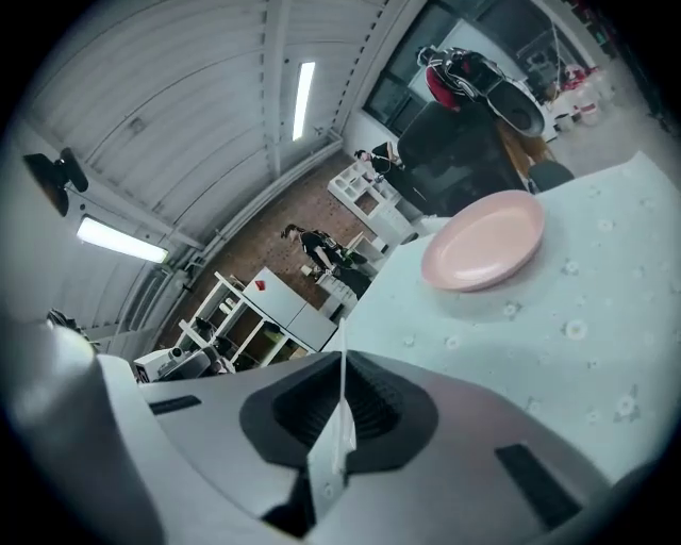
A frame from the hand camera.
Where in the image do you see a bigger pink plate, and how far from the camera (in meters)?
=> (x=484, y=244), 0.24 m
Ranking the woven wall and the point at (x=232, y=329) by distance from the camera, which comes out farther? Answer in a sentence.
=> I'd need a view that shows the woven wall, and this one doesn't.
